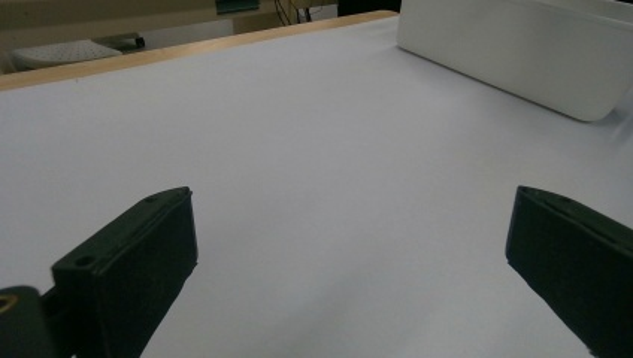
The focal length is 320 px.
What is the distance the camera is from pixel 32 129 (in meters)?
0.258

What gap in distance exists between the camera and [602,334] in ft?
0.216

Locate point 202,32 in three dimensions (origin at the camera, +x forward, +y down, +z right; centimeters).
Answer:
(184.9, -84.3, -64.9)

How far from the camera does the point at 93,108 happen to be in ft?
0.946

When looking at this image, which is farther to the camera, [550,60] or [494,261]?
[550,60]

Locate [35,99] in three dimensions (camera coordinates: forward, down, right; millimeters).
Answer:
(293, -73, -256)

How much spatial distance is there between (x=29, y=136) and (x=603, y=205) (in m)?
0.436

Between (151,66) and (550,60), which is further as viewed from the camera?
(151,66)

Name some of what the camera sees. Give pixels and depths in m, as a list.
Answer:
- white bin (515,51): 0.337 m

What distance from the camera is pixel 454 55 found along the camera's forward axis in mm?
388

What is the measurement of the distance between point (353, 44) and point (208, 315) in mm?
413

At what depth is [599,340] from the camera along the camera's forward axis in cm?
6.6

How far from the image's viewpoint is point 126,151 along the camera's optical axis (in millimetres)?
243

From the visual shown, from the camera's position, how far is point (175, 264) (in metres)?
0.079

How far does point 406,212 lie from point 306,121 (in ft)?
0.416

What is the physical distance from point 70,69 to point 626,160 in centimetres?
57.8

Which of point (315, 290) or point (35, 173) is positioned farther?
point (35, 173)

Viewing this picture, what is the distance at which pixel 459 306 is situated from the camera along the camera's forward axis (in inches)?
6.48
